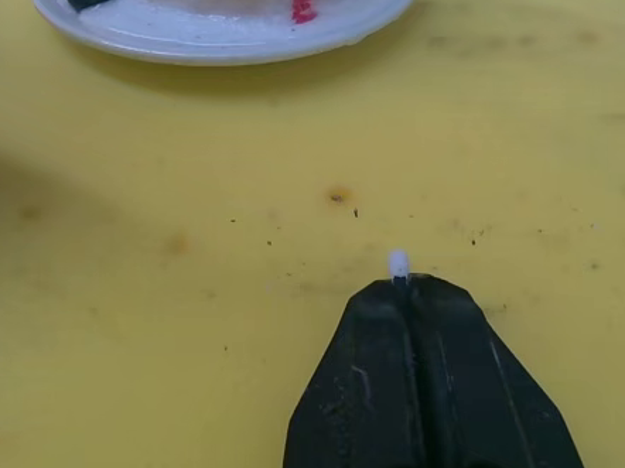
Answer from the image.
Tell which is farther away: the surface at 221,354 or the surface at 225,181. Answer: the surface at 225,181
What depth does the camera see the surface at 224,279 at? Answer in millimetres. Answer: ~110 mm
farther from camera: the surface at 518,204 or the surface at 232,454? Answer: the surface at 518,204
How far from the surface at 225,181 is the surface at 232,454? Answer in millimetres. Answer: ~63 mm
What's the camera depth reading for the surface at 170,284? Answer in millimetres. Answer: ~110 mm
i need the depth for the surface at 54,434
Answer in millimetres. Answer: ~91 mm
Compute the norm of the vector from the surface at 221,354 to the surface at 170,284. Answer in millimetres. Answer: ~19 mm
